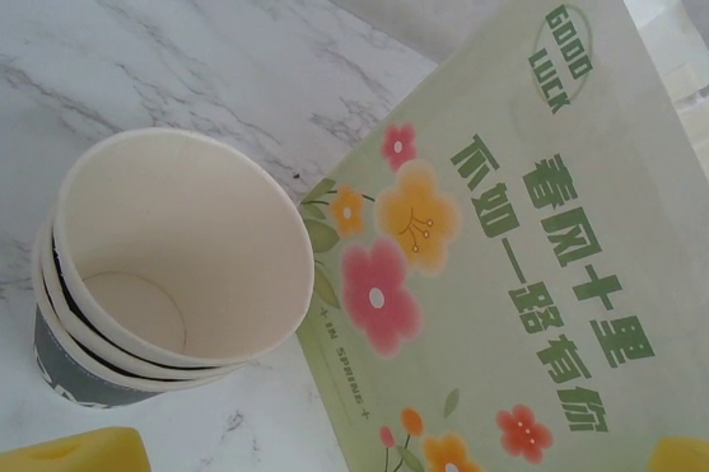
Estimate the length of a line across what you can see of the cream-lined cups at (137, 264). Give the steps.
True span ≈ 9.5 cm
Edges: (35, 295), (299, 217)
Apparent span = sqrt((299 - 35)^2 + (295 - 217)^2) = 275 px
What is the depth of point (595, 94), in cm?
17.6
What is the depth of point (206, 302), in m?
0.25
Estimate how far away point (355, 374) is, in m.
0.32
